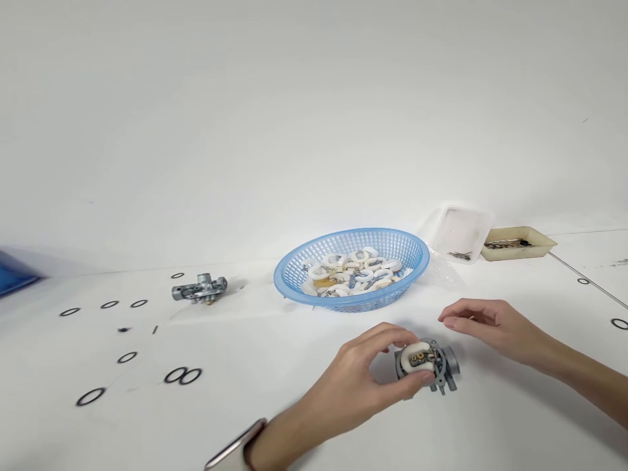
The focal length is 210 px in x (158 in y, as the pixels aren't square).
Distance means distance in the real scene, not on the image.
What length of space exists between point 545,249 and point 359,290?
1.452 ft

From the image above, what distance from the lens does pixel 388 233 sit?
489 mm

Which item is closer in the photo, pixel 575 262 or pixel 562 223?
pixel 575 262

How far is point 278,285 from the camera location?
0.392 metres

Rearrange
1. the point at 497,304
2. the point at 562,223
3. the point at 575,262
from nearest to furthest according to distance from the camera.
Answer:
the point at 497,304, the point at 575,262, the point at 562,223

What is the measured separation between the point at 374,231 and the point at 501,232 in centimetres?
35.6

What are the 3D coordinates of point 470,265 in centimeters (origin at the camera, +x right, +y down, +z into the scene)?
(33.2, 9.1, 38.3)

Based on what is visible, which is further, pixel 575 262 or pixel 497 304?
pixel 575 262

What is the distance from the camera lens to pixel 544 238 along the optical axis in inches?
13.34

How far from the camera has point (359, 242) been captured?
53.0cm

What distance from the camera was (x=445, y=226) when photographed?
447 mm

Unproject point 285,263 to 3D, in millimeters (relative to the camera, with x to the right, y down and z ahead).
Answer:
(-48, 69, 455)

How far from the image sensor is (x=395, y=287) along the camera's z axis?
31.0 centimetres

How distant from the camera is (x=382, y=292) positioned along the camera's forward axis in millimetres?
310

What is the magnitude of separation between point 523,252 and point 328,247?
1.524 feet

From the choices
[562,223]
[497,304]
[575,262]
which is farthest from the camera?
[562,223]

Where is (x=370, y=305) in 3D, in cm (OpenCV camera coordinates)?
(8.6, 15.4, 34.3)

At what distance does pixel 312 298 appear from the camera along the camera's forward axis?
0.342 metres

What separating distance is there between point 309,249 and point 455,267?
1.092ft

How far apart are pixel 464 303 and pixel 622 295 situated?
0.353m

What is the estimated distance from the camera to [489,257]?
37.5 cm

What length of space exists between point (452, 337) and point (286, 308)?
311mm
